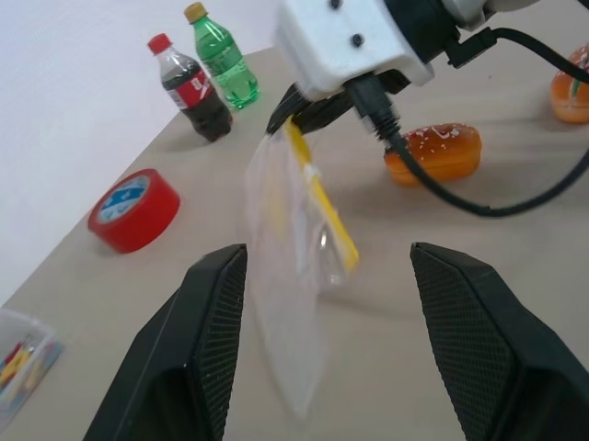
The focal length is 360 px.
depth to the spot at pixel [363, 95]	16.6 centimetres
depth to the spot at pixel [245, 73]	56.1 centimetres
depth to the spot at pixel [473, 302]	6.9 centimetres
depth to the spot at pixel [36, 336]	37.3 centimetres
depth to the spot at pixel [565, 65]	24.8 centimetres
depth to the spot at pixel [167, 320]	6.6 centimetres
